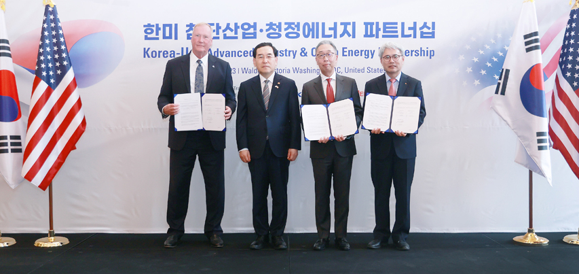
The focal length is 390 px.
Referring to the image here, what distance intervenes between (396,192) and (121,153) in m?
2.76

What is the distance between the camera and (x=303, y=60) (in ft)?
13.2

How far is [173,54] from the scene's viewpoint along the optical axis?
4.02m

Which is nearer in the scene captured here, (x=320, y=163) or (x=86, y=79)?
(x=320, y=163)

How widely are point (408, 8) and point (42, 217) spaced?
433cm

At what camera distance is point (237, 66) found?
4.04 m

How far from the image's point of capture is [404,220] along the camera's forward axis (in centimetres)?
334

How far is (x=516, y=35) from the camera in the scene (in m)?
3.58

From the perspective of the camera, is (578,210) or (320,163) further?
(578,210)

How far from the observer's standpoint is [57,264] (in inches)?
119

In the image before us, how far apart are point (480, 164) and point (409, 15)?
1.68 metres

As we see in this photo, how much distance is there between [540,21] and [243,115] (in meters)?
3.13

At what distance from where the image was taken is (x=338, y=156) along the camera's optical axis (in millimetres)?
3238

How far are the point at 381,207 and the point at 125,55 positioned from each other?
2926mm

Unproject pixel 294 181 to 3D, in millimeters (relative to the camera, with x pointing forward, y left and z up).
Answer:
(4078, -49, -456)

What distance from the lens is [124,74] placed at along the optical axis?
4.04 metres

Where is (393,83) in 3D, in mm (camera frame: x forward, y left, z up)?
(3357, -884, 451)

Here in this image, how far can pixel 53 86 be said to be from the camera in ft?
11.8

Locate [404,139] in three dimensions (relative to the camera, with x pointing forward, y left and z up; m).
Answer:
(3.26, -0.95, -0.02)

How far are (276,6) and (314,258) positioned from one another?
97.2 inches

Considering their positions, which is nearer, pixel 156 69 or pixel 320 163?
pixel 320 163
